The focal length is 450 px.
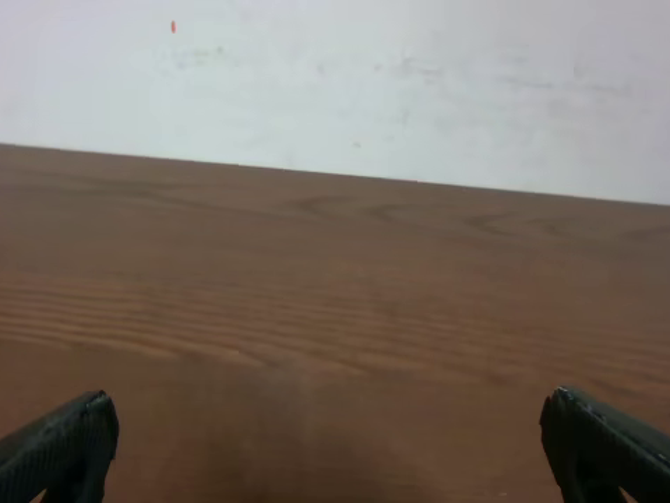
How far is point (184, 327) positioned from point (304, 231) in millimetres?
179

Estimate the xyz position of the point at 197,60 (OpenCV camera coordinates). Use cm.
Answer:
(-16.6, -23.0, 54.3)

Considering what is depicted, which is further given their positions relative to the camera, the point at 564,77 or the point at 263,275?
the point at 564,77

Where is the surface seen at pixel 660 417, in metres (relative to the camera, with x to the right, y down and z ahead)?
(0.227, 0.115, 0.314)

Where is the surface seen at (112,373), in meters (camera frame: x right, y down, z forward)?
(-0.149, 0.082, 0.301)

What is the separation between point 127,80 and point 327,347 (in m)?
0.436

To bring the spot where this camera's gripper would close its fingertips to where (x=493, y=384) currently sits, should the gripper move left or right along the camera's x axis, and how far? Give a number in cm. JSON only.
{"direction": "right", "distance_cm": 11.6}

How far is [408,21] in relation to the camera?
1.690 feet

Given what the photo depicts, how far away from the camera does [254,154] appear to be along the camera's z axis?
602 mm

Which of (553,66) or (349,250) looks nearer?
(349,250)

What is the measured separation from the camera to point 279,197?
541mm

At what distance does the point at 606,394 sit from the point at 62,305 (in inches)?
16.41

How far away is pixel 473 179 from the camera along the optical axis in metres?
0.611

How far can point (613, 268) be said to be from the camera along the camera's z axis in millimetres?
472

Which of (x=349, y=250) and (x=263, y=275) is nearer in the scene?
(x=263, y=275)

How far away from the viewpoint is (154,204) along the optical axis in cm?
50.1

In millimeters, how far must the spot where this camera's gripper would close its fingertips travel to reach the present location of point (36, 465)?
52

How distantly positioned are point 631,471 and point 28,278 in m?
0.431

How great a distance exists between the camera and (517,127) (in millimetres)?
573

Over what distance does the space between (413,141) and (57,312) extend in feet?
1.442

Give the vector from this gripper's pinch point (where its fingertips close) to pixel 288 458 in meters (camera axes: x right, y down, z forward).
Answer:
(-0.026, 0.087, 0.167)

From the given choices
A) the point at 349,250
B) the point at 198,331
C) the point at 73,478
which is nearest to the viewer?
the point at 73,478

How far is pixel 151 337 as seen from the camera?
33.2cm

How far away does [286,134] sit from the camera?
0.587m

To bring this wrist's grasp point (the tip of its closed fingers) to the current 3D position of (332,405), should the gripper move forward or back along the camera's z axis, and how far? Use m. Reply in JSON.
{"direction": "forward", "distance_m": 0.202}

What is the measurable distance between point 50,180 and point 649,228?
0.730m

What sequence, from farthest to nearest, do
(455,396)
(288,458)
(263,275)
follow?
(263,275) → (455,396) → (288,458)
